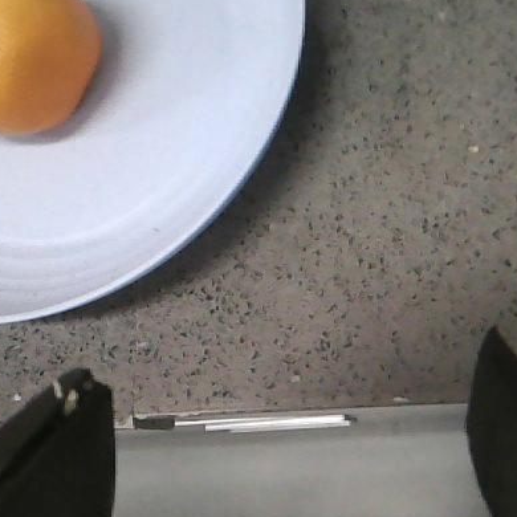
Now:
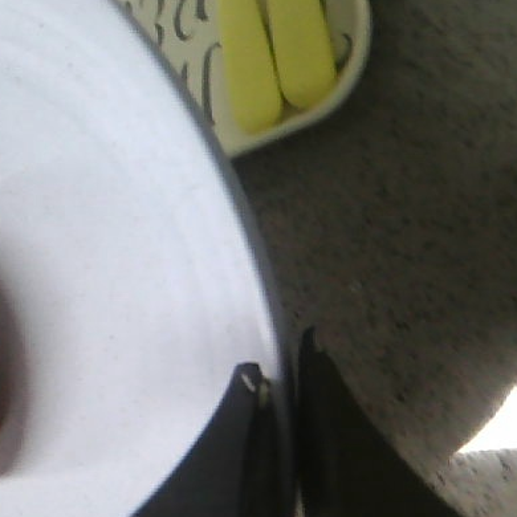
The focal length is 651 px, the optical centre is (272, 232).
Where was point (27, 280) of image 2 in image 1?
out of view
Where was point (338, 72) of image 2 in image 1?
out of view
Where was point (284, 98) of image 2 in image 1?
out of view
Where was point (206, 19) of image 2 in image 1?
out of view
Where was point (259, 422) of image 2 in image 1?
on the gripper
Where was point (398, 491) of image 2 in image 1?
on the gripper
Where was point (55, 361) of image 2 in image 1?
out of view
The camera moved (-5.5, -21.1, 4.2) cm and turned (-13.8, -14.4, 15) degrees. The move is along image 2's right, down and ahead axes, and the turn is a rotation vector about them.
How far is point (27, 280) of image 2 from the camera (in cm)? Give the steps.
Match in image 1: out of view, so can't triangulate
Depth ≈ 15.7 cm
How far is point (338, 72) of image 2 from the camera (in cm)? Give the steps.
Match in image 1: out of view, so can't triangulate
Depth ≈ 22.9 cm
